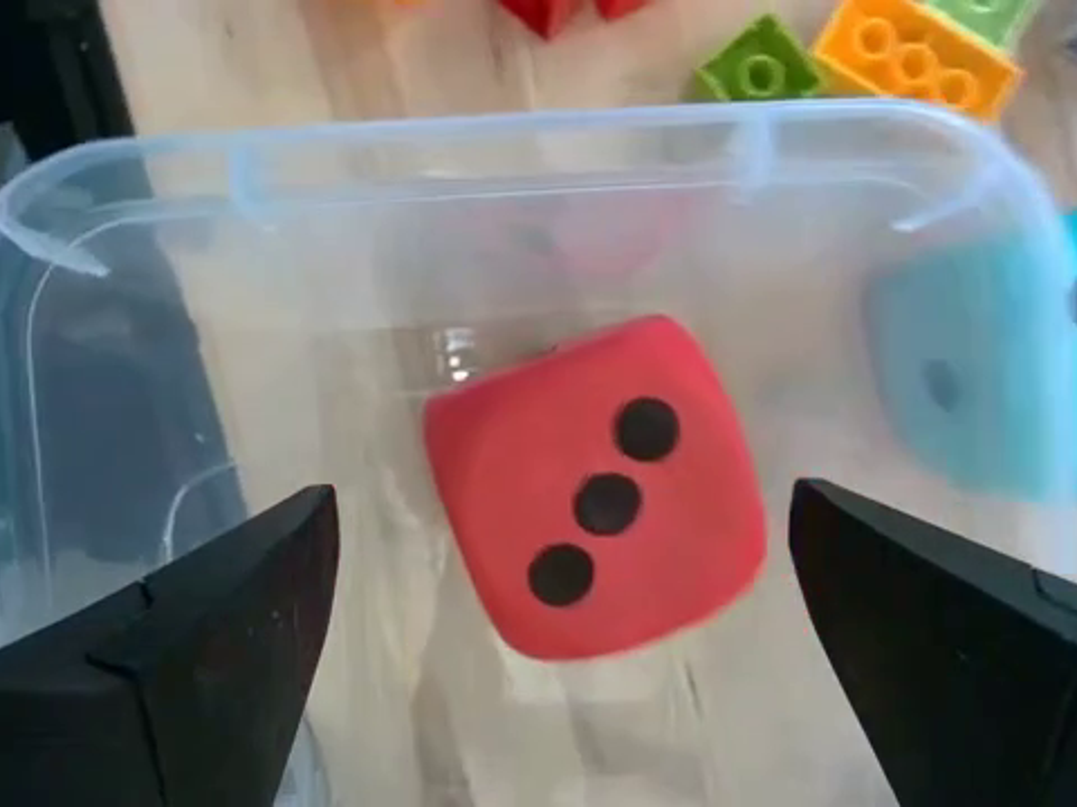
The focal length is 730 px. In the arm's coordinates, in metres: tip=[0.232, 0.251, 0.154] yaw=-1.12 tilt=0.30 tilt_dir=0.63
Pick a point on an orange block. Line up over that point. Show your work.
Orange block: pixel (891, 52)
Where the gripper would land: (567, 420)
Offset right in the picture ~ 0.108 m
Offset up in the picture ~ 0.126 m
Picture right, in the arm's axes = (cos(yaw), sin(yaw)) = (cos(-1.12), sin(-1.12)) = (0.436, -0.900)
Picture up, in the arm's axes = (-sin(yaw), cos(yaw)) = (0.900, 0.436)
Move = offset right * picture right + offset up * picture up = 0.108 * (0.436, -0.900) + 0.126 * (0.900, 0.436) = (0.160, -0.042) m
New position = tip + move = (0.232, 0.251) + (0.160, -0.042) = (0.392, 0.209) m
Length of the move = sqrt(0.160**2 + (-0.042)**2) = 0.165 m
Lined up before moving (within 0.02 m)? 0.165 >= 0.02, so no
